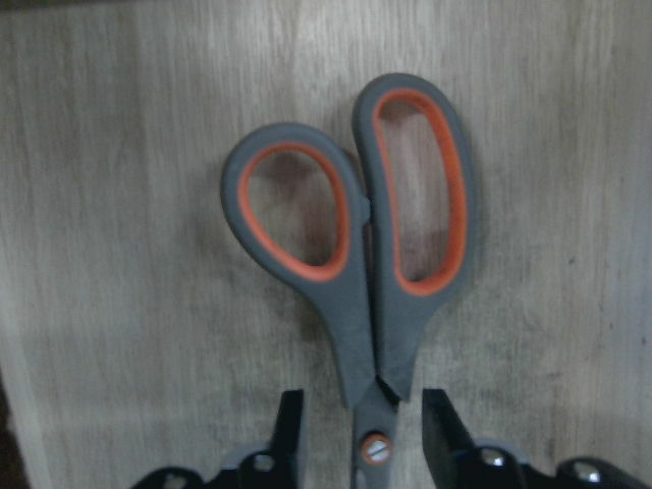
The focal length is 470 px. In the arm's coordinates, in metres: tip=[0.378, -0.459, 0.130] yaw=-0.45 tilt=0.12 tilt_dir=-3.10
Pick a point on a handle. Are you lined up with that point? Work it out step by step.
Handle: pixel (405, 303)
Where the gripper would land: (363, 416)
Gap right in the image ≈ 0.014 m
Gap up in the image ≈ 0.040 m
Image right, in the arm's axes = (cos(yaw), sin(yaw)) = (cos(-0.45), sin(-0.45)) = (0.900, -0.435)
Image up, in the arm's axes = (-sin(yaw), cos(yaw)) = (0.435, 0.900)
Move = gap right * image right + gap up * image up = 0.014 * (0.900, -0.435) + 0.040 * (0.435, 0.900) = (0.030, 0.030) m
Target = tip + move = (0.378, -0.459) + (0.030, 0.030) = (0.408, -0.429) m
Distance to move = sqrt(0.030^2 + 0.030^2) = 0.042 m
Lined up (within 0.02 m)? 0.042 >= 0.02, so no
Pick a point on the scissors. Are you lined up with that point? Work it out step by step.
Scissors: pixel (377, 316)
Where the gripper would land: (363, 416)
Gap right in the image ≈ 0.005 m
Gap up in the image ≈ 0.036 m
Image right, in the arm's axes = (cos(yaw), sin(yaw)) = (cos(-0.45), sin(-0.45)) = (0.900, -0.435)
Image up, in the arm's axes = (-sin(yaw), cos(yaw)) = (0.435, 0.900)
Move = gap right * image right + gap up * image up = 0.005 * (0.900, -0.435) + 0.036 * (0.435, 0.900) = (0.020, 0.030) m
Target = tip + move = (0.378, -0.459) + (0.020, 0.030) = (0.398, -0.429) m
Distance to move = sqrt(0.020^2 + 0.030^2) = 0.036 m
Lined up (within 0.02 m)? 0.036 >= 0.02, so no
